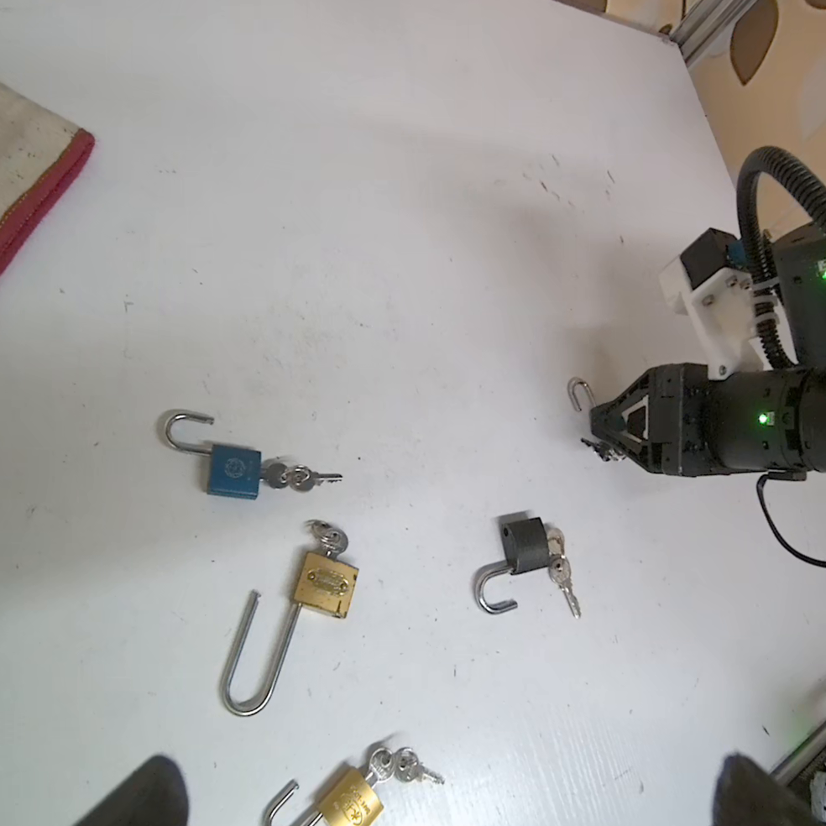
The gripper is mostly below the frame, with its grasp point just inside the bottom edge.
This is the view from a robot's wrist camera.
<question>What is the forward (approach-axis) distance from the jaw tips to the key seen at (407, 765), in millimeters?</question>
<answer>About 140 mm</answer>
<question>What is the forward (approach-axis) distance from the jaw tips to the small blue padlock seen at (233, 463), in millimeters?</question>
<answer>About 198 mm</answer>
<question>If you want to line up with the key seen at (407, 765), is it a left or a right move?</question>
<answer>Left</answer>
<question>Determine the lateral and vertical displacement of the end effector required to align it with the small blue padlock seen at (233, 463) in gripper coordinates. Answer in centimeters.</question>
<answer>Left: 10.9 cm / down: 3.9 cm</answer>
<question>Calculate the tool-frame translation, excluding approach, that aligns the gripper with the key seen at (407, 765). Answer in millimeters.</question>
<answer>Left: 22 mm / down: 178 mm</answer>
